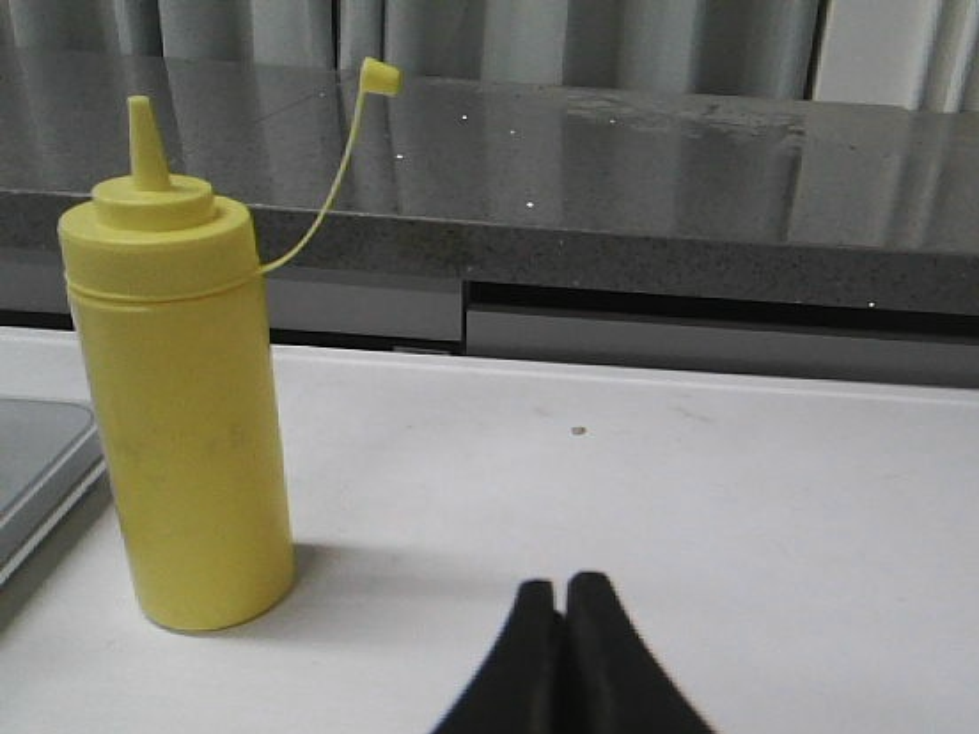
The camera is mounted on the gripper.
the yellow squeeze bottle range from camera:
28.0 cm
Wrist camera up/down from the gripper axis toward the yellow squeeze bottle:
up
TCP lateral offset to the yellow squeeze bottle:
left by 13.2 cm
